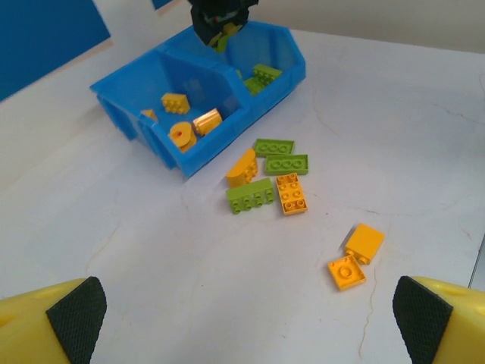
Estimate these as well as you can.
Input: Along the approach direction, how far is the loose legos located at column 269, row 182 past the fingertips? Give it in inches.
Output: 11.8in
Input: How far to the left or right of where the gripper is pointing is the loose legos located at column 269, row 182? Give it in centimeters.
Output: right by 3.2cm
